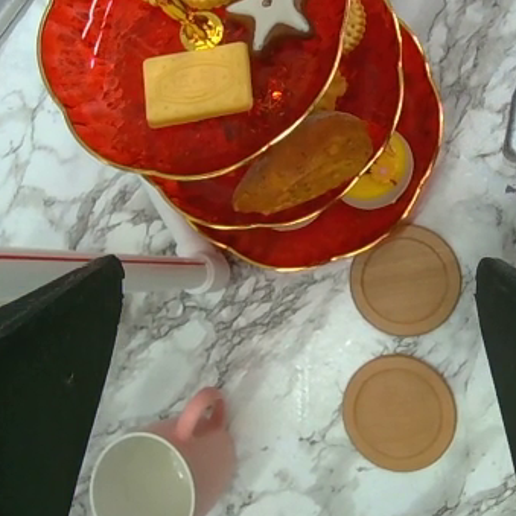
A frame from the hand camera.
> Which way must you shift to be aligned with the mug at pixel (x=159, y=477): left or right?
left
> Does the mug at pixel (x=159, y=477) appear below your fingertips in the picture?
yes
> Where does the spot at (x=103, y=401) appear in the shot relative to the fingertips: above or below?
below
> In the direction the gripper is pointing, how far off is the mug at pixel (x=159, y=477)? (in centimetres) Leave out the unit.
5
